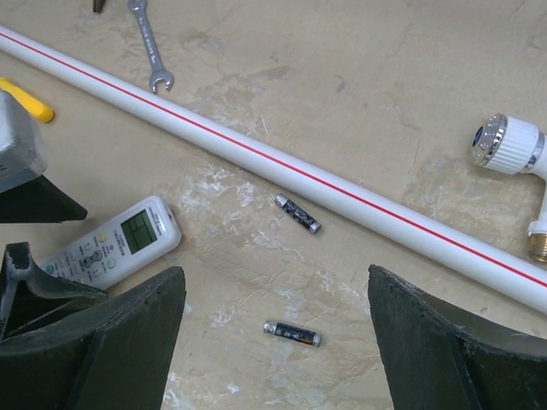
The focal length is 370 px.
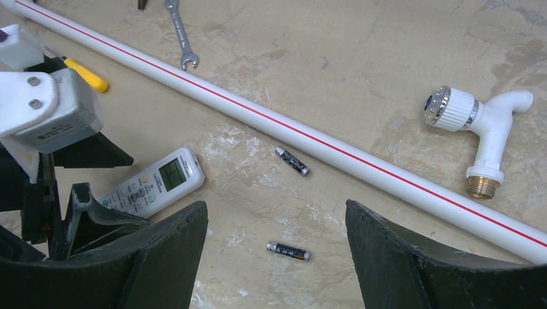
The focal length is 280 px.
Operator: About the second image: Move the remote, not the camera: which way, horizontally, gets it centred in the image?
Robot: Right
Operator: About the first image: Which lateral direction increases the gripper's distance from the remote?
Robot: Right
